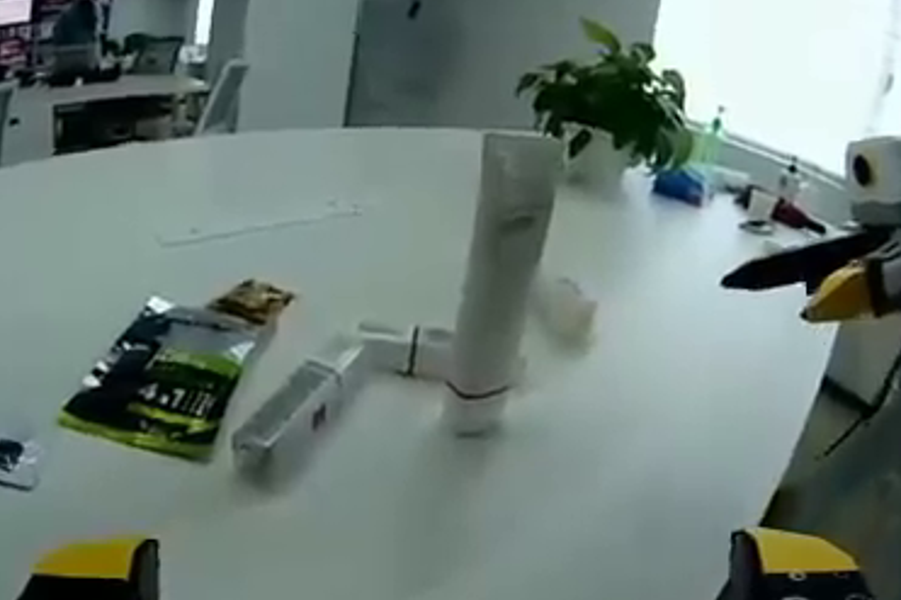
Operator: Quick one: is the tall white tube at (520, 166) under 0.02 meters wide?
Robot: nope
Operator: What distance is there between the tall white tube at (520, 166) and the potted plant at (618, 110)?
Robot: 85.1 centimeters
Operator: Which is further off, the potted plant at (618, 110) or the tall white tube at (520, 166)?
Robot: the potted plant
